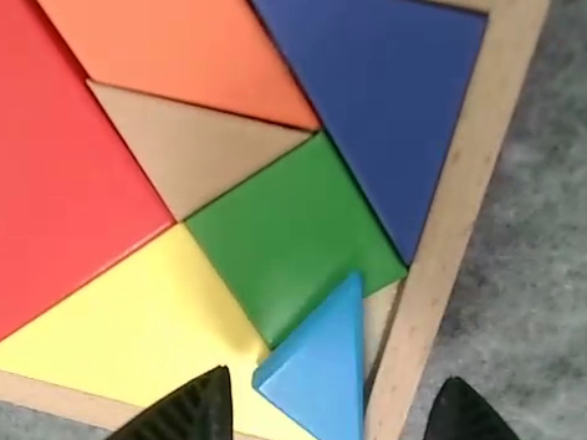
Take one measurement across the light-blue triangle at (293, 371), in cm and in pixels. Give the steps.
True span ≈ 2.7 cm
Endpoints: (255, 371), (363, 371)
Span in pixels = 363 - 255 = 108 px
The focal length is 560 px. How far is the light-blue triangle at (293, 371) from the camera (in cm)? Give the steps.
Distance from the camera = focal length · true span / span in pixels = 560 · 2.7 / 108 = 14.0 cm
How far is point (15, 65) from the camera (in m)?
0.137
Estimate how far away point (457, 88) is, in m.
0.118
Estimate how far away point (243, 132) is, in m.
0.130
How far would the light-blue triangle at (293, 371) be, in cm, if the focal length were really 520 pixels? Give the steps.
Distance from the camera = focal length · true span / span in pixels = 520 · 2.7 / 108 = 13.0 cm
